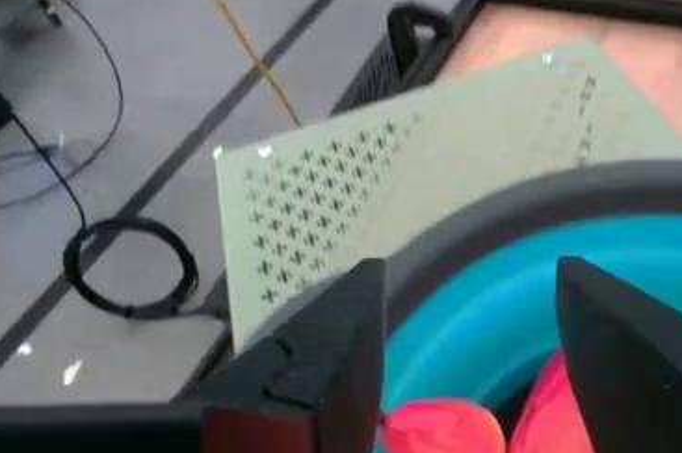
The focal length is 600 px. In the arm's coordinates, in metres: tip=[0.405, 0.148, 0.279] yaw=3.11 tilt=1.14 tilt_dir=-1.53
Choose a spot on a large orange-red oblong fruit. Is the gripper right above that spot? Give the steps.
Large orange-red oblong fruit: at (441, 433)
Where the gripper would land: (491, 430)
Offset right in the picture ≈ -0.013 m
Offset up in the picture ≈ -0.001 m
Picture right, in the arm's axes = (cos(yaw), sin(yaw)) = (cos(3.11), sin(3.11)) = (-1.000, 0.032)
Picture up, in the arm's axes = (-sin(yaw), cos(yaw)) = (-0.032, -1.000)
Move = offset right · picture right + offset up · picture up = -0.013 · (-1.000, 0.032) + (-0.001) · (-0.032, -1.000) = (0.013, 0.001) m
Goal = tip + move = (0.405, 0.148) + (0.013, 0.001) = (0.418, 0.149) m
Length of the move = √(0.013² + 0.001²) = 0.013 m
Lined up (within 0.02 m)? 0.013 < 0.02, so yes
